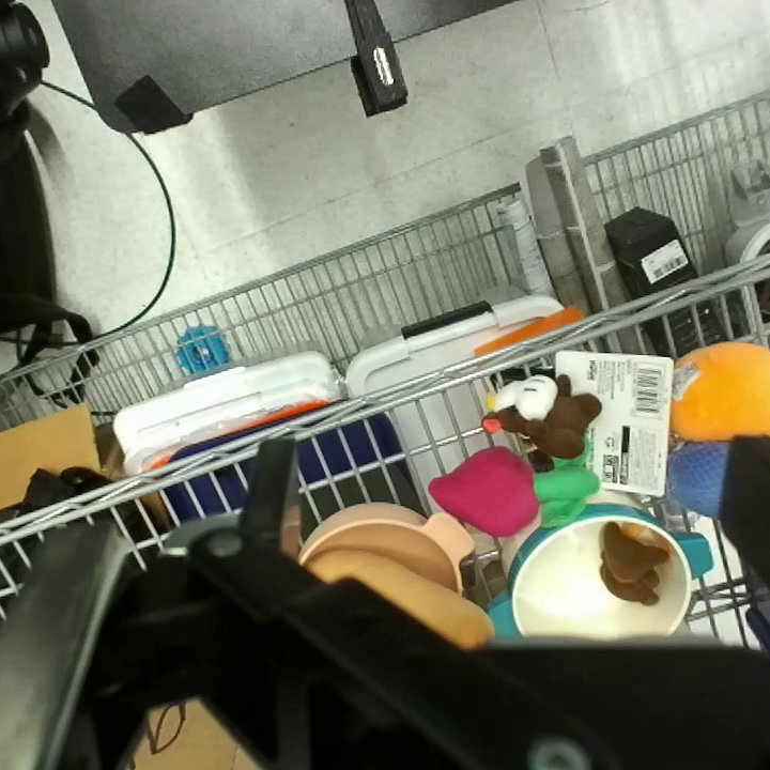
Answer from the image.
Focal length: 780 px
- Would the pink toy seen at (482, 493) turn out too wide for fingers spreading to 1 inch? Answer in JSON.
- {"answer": true}
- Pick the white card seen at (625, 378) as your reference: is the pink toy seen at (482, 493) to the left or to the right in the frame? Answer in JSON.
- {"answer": "left"}
